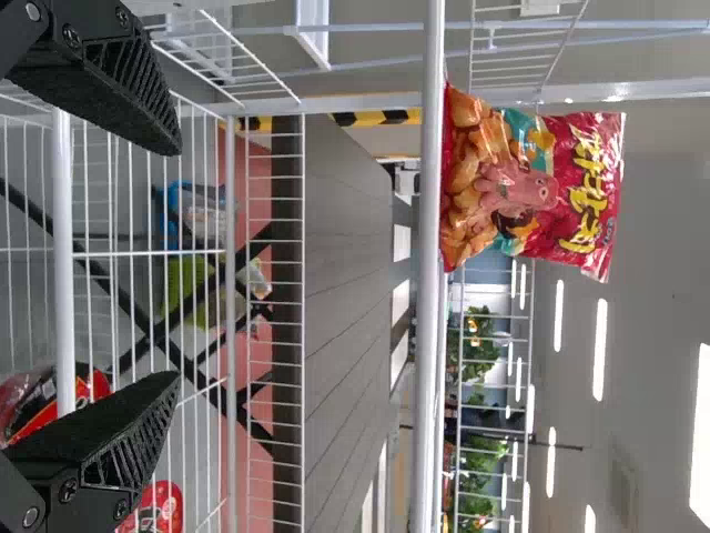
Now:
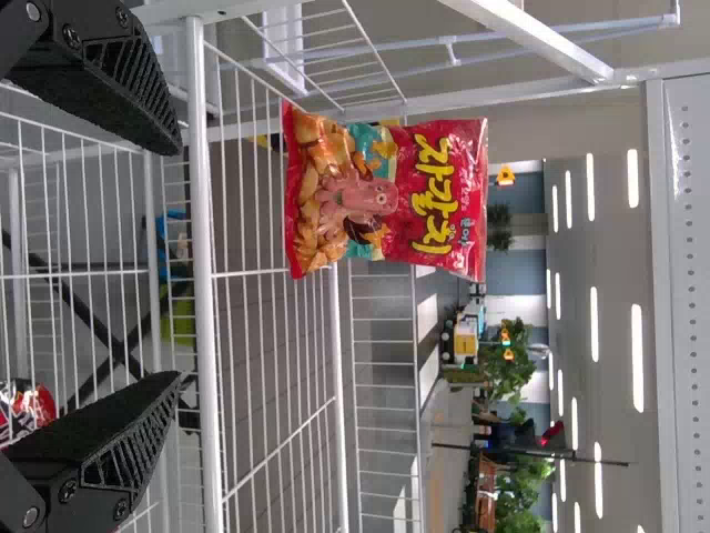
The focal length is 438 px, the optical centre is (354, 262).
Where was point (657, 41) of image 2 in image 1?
[619, 48]
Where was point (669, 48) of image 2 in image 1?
[630, 56]
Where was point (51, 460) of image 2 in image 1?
on the gripper
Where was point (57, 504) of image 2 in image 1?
on the gripper
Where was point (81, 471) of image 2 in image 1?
on the gripper
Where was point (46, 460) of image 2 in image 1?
on the gripper
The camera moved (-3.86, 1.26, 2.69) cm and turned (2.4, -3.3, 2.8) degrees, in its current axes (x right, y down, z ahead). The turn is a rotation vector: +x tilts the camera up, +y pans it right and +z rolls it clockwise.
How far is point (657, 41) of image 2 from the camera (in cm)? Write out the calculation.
In image 1: (619, 48)
Lens distortion: small
Corrected for the turn = (619, 48) rotated by (-2.4, 3.3, -2.8) degrees = (638, 50)
Shift in x = 638 − 657 = -19 px
Pixels from centre = 638 − 354 = 284 px
Depth = (focal length × move right − pixels from centre × move ahead) ÷ shift = (438 × (-3.86) − 284 × 2.69) ÷ (-19) = (-1690.68 − 763.96) ÷ (-19) = -2454.64 ÷ (-19) = 129.2 cm
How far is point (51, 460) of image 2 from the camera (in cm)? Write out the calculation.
In image 1: it moves with the camera, so can't triangulate
Estimated depth ≈ 10.6 cm
